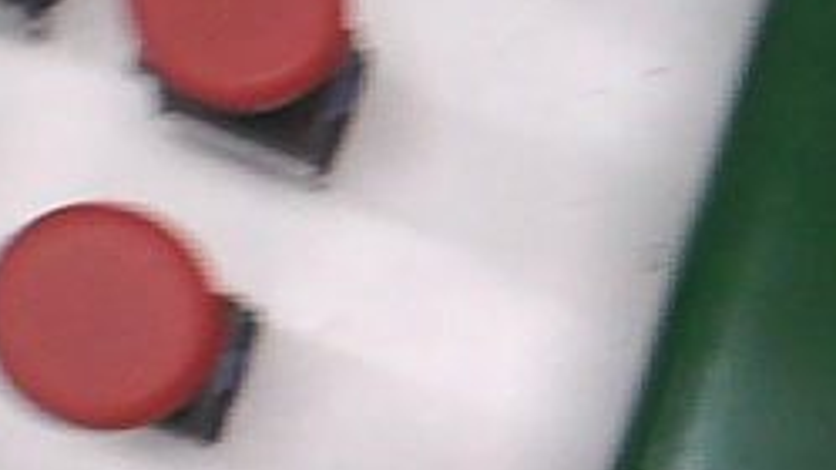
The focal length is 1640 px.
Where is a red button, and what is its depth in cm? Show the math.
Location: (102, 303)
Edge pixels: (20, 235), (187, 401)
Size in pixels = √((187 - 20)² + (401 - 235)²) = 235 px
Actual size ≈ 3.8 cm
Distance from the camera = focal length × actual size / size in pixels = 1640 × 3.8 / 235 = 26.5 cm
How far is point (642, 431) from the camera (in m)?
0.278
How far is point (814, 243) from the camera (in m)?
0.282
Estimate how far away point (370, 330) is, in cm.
34.2
